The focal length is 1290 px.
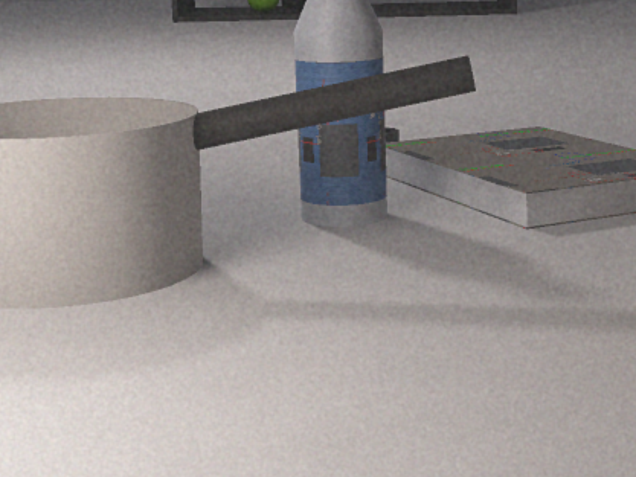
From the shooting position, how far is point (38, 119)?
86.3 cm

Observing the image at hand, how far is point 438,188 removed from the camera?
38.47 inches

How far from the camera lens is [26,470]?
512 mm

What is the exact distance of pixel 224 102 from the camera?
5.030 feet

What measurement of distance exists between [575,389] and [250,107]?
0.958 feet

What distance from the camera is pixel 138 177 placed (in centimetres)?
73.0

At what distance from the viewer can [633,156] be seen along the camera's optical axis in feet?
3.187

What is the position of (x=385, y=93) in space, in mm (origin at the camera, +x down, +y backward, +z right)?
(-85, -759, 39)

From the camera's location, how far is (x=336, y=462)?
50.4cm

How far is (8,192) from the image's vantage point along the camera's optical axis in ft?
2.333

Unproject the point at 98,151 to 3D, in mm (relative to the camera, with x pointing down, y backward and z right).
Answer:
(-47, -713, -119)

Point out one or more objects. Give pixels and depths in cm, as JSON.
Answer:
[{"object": "pot", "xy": [99, 186], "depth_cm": 71.8}, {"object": "bottle", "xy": [334, 57], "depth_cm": 86.3}, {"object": "book", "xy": [543, 176], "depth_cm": 90.9}]

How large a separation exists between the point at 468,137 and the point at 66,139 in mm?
457
